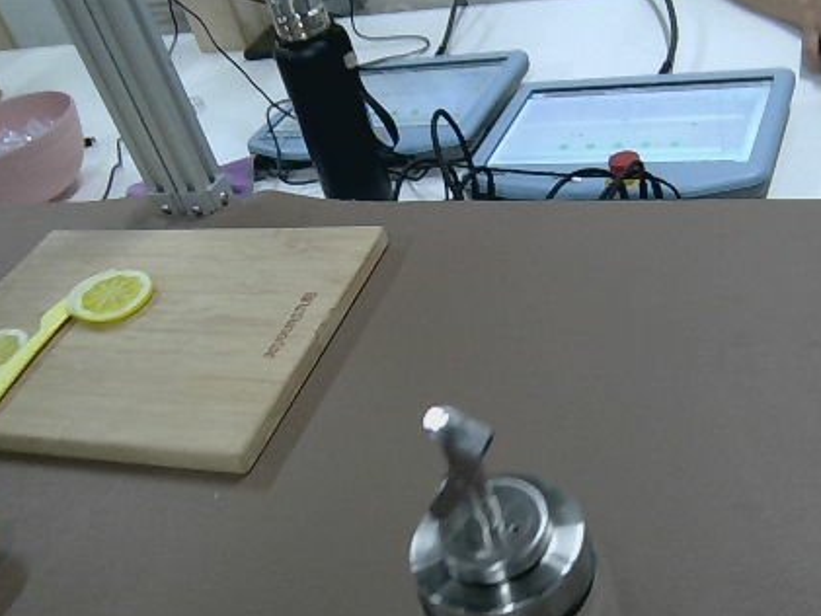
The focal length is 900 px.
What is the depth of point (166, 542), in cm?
51.5
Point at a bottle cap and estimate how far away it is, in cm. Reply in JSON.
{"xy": [504, 564], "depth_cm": 24.9}
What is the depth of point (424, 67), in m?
1.112
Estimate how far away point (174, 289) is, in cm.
68.2
